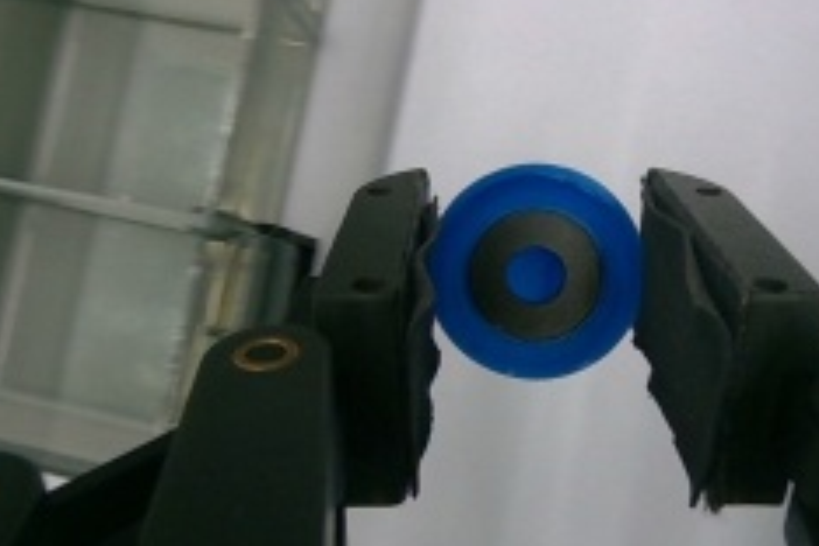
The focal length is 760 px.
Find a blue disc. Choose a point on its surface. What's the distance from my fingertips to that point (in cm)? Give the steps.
Where the fingertips would meet: at (520, 233), depth ≈ 10.8 cm
Blue disc: at (533, 257), depth ≈ 9.6 cm
Ahead = object depth - fingertip depth = 9.6 - 10.8 = -1.2 cm
Right of the fingertips ≈ 0.1 cm
Down from the fingertips ≈ 0.3 cm
Distance = √(ahead² + right² + down²) = √((-1.2)² + 0.1² + 0.3²) = 1.2 cm
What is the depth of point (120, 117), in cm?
18.2
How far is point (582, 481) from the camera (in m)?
0.169
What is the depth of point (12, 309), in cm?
18.0
